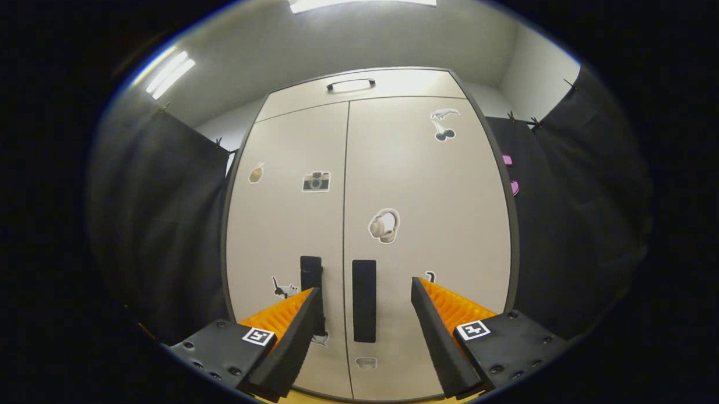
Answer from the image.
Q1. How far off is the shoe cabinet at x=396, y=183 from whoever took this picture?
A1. 0.284 meters.

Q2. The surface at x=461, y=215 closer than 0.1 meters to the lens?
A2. No.

